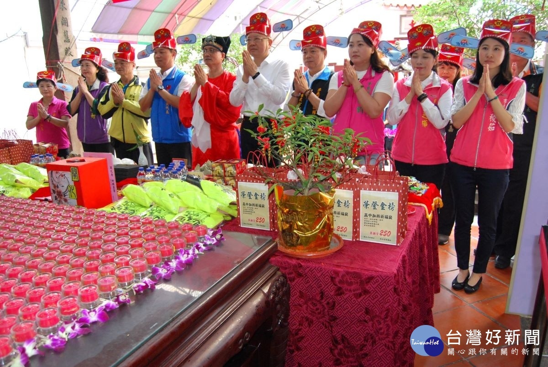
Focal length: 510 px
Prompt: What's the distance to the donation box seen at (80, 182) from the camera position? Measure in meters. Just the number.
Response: 2.45

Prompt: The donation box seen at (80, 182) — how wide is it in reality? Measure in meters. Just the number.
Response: 0.32

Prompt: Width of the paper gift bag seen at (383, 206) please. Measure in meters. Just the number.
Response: 0.20

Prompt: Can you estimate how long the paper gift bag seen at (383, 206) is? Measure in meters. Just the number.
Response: 0.34

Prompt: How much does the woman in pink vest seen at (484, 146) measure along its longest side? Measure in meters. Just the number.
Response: 1.63

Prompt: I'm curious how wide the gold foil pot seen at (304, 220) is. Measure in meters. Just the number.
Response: 0.23

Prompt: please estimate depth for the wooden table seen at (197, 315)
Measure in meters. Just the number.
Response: 1.52

